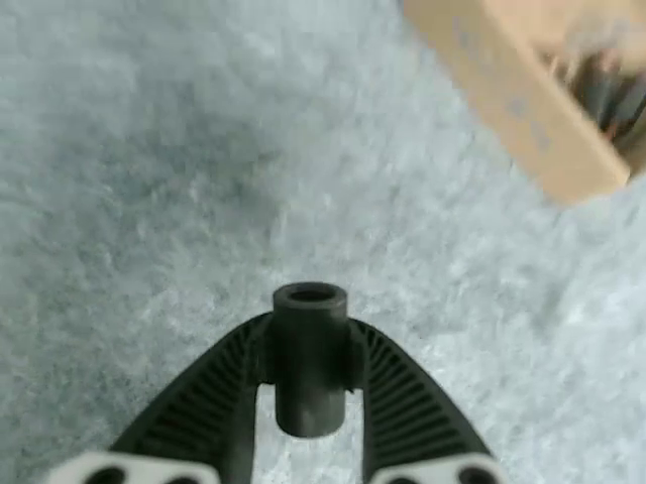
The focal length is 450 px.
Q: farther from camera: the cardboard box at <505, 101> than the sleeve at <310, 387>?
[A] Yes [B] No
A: A
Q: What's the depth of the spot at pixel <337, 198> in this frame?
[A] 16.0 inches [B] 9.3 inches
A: B
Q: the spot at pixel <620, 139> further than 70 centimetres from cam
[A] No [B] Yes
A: A
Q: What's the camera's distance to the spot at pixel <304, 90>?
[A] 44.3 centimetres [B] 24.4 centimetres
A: B
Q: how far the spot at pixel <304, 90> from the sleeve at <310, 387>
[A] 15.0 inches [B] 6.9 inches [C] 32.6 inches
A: B
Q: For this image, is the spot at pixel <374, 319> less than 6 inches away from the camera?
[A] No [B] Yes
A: A
